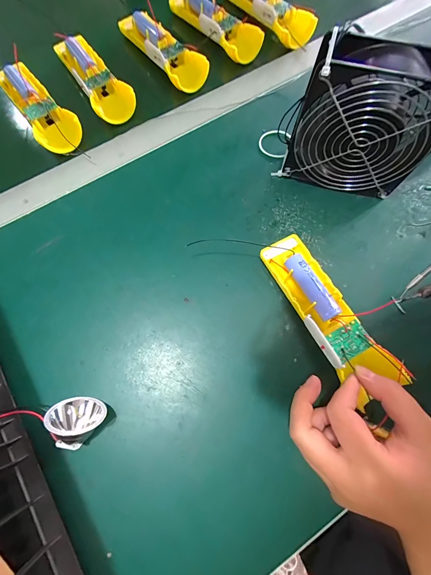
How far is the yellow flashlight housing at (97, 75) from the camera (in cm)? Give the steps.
Opposite edges: (55, 33), (133, 114)
Actual size ≈ 14.6 cm
Size in pixels = √((133 - 55)² + (114 - 33)²) = 112 px
Focal length ≈ 270 px
Depth = focal length · actual size / size in pixels = 270 · 14.6 / 112 = 35.2 cm
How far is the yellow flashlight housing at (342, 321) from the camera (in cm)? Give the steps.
Opposite edges: (282, 238), (404, 386)
Actual size ≈ 17.5 cm
Size in pixels = √((404 - 282)² + (386 - 238)²) = 192 px
Depth = focal length · actual size / size in pixels = 270 · 17.5 / 192 = 24.6 cm
